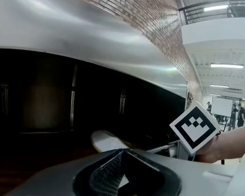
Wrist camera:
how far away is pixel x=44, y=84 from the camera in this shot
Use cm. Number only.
35.4

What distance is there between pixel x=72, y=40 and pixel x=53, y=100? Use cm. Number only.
44.2

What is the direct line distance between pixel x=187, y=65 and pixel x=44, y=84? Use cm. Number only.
317.4

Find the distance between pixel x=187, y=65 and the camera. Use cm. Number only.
228.1

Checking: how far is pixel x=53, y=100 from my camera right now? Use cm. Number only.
38.5

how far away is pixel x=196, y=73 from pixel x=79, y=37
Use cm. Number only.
463.9

